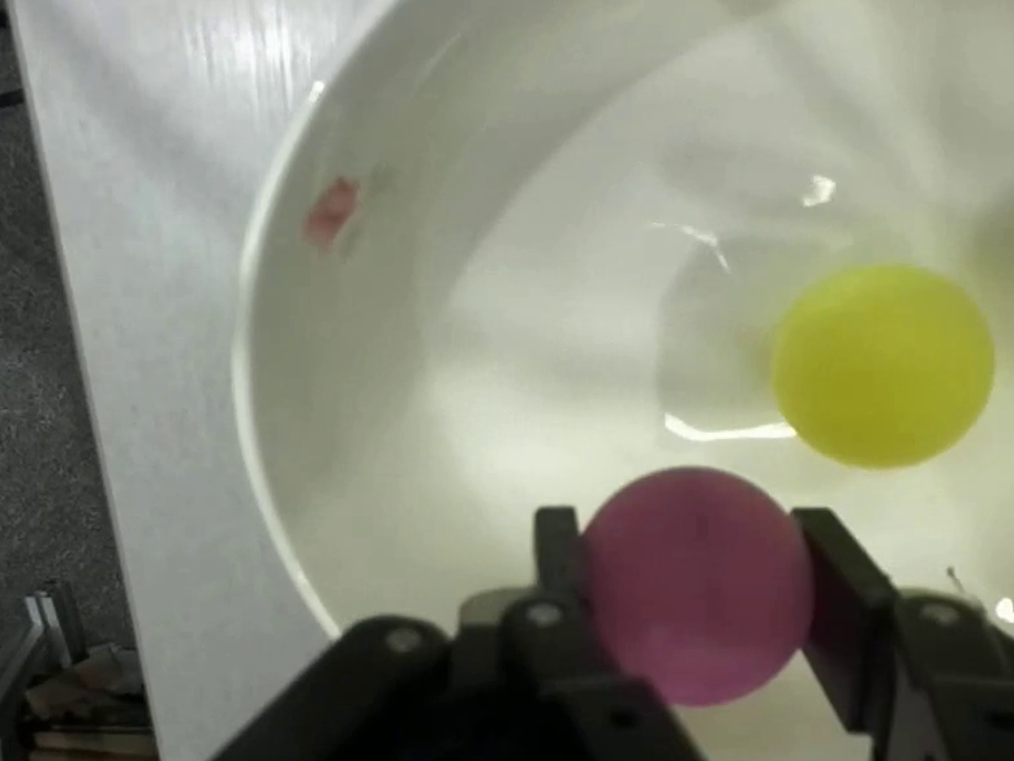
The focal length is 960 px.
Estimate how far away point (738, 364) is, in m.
0.204
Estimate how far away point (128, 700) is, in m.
1.358
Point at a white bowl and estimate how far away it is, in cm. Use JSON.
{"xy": [368, 403], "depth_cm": 17.9}
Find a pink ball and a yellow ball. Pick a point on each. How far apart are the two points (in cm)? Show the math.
Pink ball: at (697, 583), depth: about 14.8 cm
Yellow ball: at (883, 364), depth: about 17.6 cm
Gap in the image plane: about 5.4 cm
Depth gap = 17.6 - 14.8 = 2.8 cm
Straight-line distance = sqrt(gap in the image plane^2 + depth gap^2) = sqrt(5.4^2 + 2.8^2) = 6.1 cm
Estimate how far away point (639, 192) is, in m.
0.187
